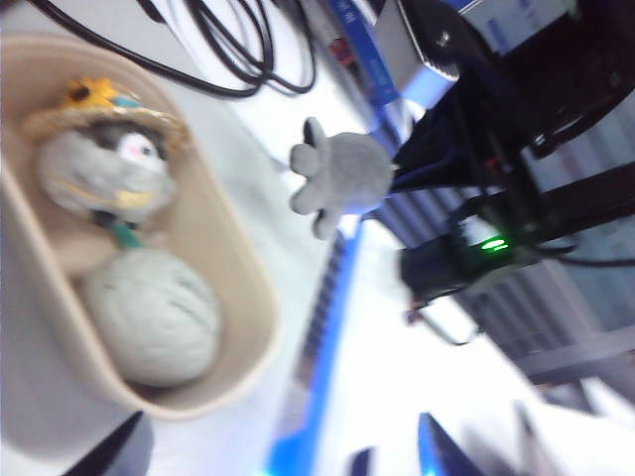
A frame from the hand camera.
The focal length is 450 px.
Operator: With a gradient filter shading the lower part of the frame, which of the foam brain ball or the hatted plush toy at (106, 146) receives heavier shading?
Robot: the foam brain ball
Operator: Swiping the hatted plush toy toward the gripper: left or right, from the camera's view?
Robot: right
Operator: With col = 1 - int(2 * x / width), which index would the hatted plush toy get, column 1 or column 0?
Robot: column 1
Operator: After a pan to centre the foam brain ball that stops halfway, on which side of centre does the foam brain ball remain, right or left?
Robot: left
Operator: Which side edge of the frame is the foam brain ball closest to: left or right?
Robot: left
